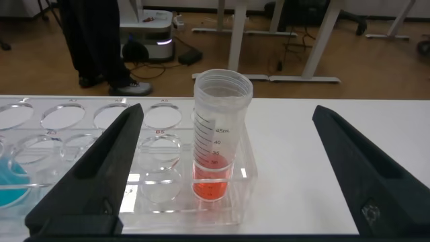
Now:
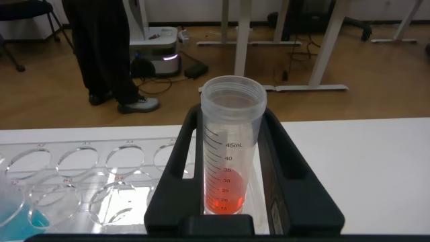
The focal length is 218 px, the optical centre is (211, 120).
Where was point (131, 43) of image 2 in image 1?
[123, 25]
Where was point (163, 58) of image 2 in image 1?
[157, 43]
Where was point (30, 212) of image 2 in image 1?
[10, 162]
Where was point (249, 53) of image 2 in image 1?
[244, 42]
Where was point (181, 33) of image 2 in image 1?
[176, 19]
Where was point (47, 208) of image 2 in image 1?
[29, 162]
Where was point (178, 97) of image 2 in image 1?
[171, 82]
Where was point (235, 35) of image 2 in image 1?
[231, 23]
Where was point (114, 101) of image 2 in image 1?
[105, 84]
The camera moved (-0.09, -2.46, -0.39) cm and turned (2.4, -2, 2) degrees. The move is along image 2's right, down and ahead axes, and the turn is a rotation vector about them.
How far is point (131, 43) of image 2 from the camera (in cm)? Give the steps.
Same point in image 1: (123, 25)
Lens distortion: small
Corrected for the turn = (123, 25) rotated by (-2.4, 2, -2) degrees = (130, 40)
Parallax in y = 40 - 43 = -3 px, too small to triangulate
Estimated depth ~ 165.1 cm
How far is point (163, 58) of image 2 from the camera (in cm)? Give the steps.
Same point in image 1: (157, 43)
Lens distortion: small
Corrected for the turn = (157, 43) rotated by (-2.4, 2, -2) degrees = (163, 55)
Parallax in y = 55 - 58 = -3 px, too small to triangulate
Estimated depth ~ 173.2 cm
